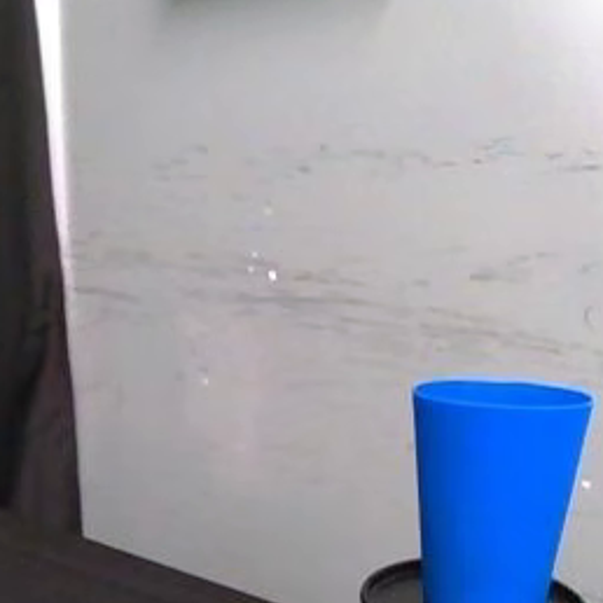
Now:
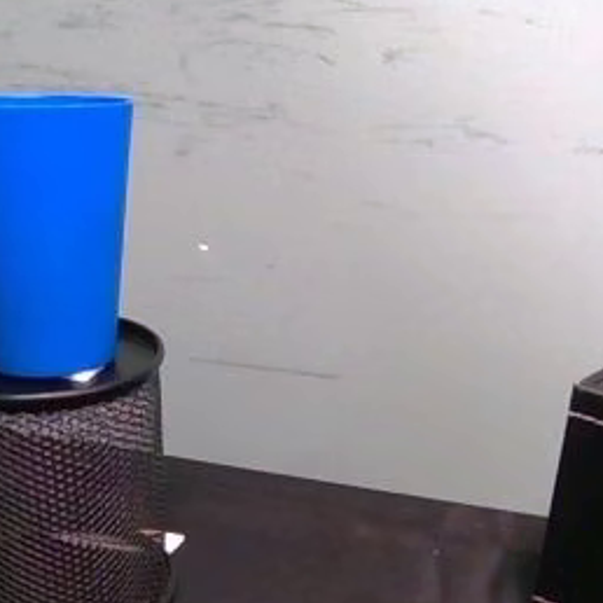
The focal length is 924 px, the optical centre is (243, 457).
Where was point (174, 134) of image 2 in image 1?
[570, 378]
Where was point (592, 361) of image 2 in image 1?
out of view
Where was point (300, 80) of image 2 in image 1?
out of view
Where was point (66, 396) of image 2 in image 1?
out of view
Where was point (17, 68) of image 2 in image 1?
[428, 311]
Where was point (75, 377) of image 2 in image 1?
out of view
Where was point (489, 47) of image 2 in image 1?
out of view
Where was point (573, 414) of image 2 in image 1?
out of view
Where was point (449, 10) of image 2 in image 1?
out of view
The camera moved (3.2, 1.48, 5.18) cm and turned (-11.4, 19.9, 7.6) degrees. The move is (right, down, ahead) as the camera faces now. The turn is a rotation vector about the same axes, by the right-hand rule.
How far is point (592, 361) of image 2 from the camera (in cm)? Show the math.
In image 1: out of view, so can't triangulate
Estimated depth ~ 63.6 cm
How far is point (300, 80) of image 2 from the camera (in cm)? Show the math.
In image 1: out of view, so can't triangulate
Estimated depth ~ 62.4 cm
